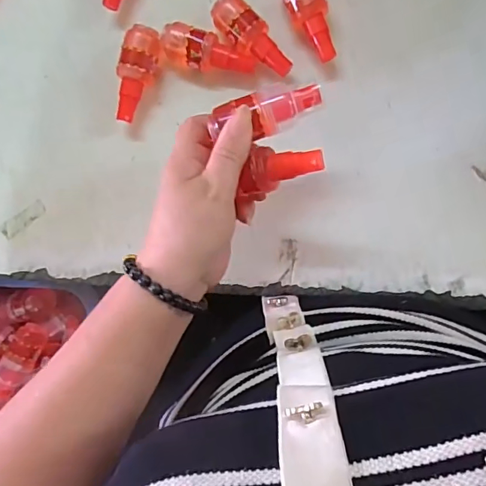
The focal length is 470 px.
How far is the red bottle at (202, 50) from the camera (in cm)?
38.6
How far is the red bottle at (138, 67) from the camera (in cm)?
39.1
